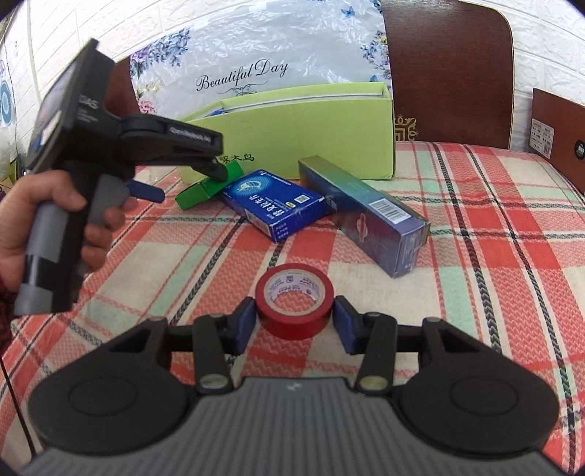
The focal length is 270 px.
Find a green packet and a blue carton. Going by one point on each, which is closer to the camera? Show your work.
Green packet: at (202, 190), depth ≈ 26.9 cm
Blue carton: at (279, 207), depth ≈ 22.8 cm
Compare the depths: 22.8 < 26.9
Answer: blue carton
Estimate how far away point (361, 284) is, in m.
0.17
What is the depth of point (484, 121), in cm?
31.9
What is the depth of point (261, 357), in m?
0.14
